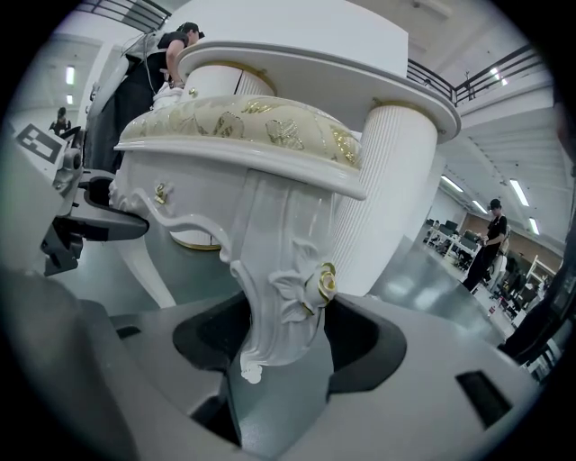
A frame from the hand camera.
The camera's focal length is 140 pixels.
Along the camera's viewing axis, the spot at 268,221 is 10 cm out.
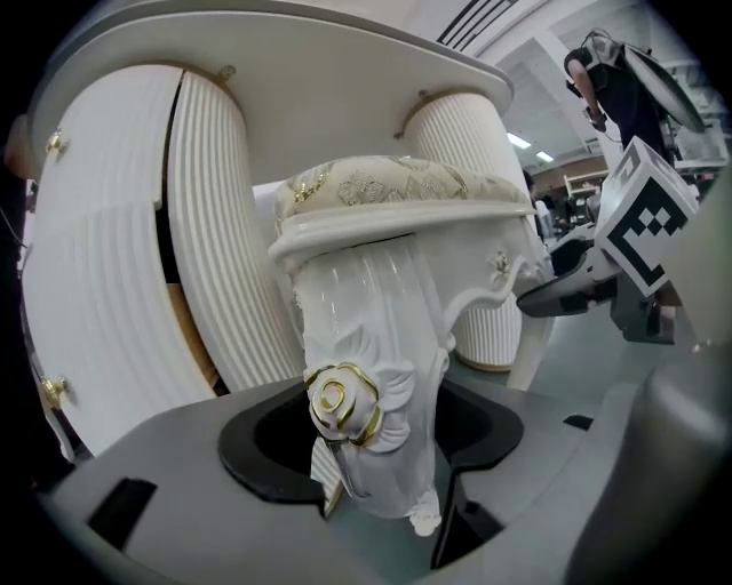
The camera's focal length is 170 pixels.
Along the camera's viewing axis, the spot at 382,258 is 11 cm out.
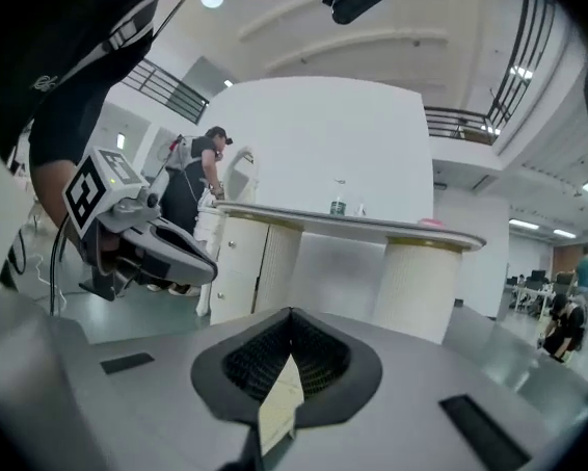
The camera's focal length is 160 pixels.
Along the camera's viewing axis, the spot at 194,257 is 15 cm out.
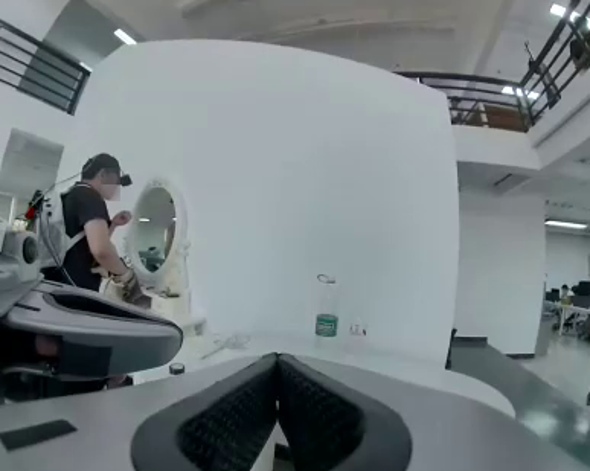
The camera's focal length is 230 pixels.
Along the camera's viewing axis, the spot at 136,362 is 10 cm out.
